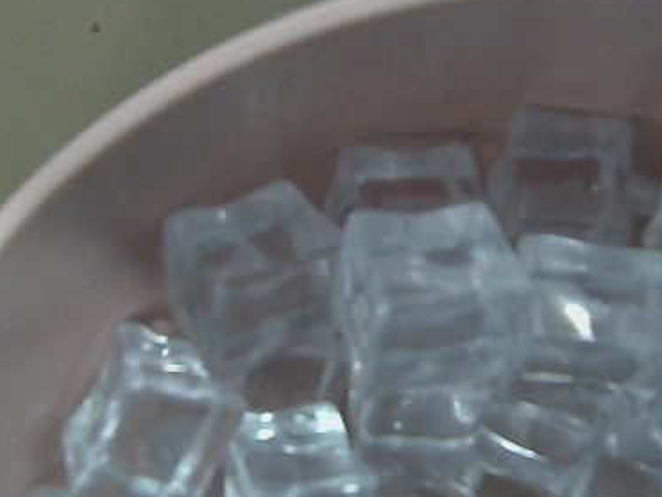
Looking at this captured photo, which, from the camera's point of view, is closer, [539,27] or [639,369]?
[539,27]

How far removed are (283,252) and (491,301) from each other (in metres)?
0.034

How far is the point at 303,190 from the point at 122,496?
0.059 meters

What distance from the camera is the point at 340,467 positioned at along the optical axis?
13.9 centimetres

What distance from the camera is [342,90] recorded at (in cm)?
11.3

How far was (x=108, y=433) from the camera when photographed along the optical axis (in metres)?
0.142

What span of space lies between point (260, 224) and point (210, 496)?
0.166ft

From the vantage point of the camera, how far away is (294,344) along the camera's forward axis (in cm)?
13.9

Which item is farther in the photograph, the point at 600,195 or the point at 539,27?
the point at 600,195

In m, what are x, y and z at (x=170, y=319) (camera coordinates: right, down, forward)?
(-0.026, 0.011, 0.140)

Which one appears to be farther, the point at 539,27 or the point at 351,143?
the point at 351,143

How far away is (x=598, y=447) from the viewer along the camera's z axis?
135mm

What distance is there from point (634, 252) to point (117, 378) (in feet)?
0.282

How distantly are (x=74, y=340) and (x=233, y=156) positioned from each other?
0.040 m

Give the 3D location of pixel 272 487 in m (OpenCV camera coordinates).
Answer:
(-0.009, 0.040, 0.142)

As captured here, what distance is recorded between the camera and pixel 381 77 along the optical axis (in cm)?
11.2

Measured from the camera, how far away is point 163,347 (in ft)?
0.461

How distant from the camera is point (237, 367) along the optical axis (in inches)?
5.51

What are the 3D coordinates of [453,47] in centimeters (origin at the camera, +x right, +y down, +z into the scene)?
(1.6, -2.6, 10.6)

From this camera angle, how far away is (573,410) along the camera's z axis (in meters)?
0.132

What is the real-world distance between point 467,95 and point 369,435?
57mm
